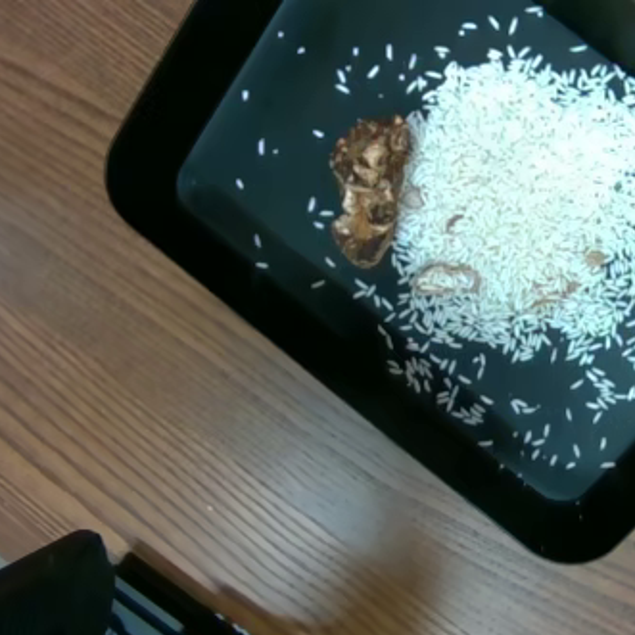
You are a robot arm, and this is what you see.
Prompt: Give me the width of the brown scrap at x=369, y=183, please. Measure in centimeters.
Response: 2.6 centimeters.

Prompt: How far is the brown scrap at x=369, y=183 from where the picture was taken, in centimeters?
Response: 25.7 centimeters.

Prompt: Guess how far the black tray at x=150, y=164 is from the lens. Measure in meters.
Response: 0.279 meters.

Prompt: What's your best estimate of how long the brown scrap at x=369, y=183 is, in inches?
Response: 2.4 inches.

